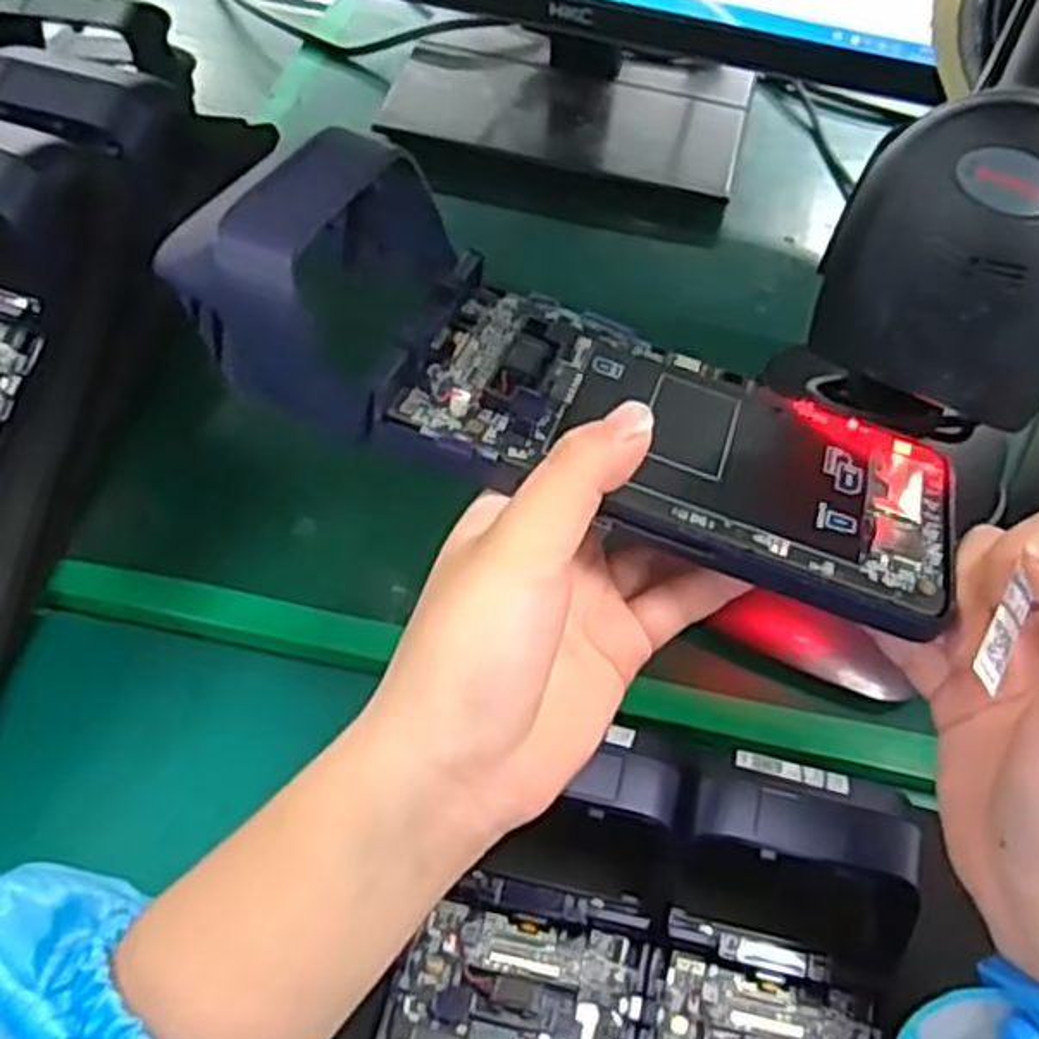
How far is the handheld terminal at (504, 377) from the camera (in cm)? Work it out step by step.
Edges: (196, 210), (947, 612)
True size ≈ 23.8 cm
Size in pixels = √((947 − 196)² + (612 − 210)²) = 852 px
Focal length ≈ 1050 px
Distance = focal length × true size / size in pixels = 1050 × 23.8 / 852 = 29.3 cm
